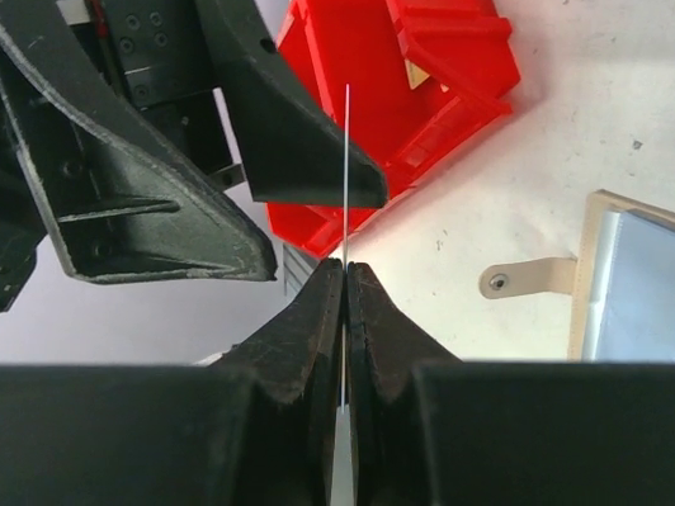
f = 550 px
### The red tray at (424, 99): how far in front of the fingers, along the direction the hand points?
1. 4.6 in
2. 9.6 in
2

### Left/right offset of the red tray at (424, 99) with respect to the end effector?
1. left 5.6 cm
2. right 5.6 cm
2

